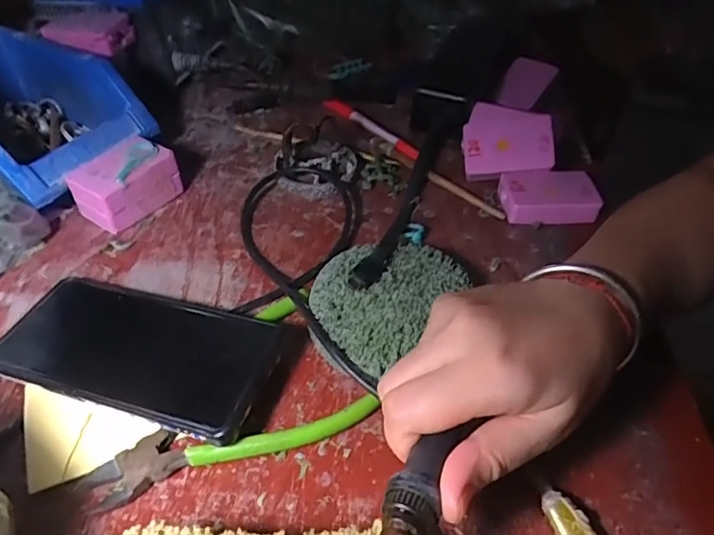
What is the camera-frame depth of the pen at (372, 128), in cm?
49.4
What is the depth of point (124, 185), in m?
0.387
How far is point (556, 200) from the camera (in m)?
0.406
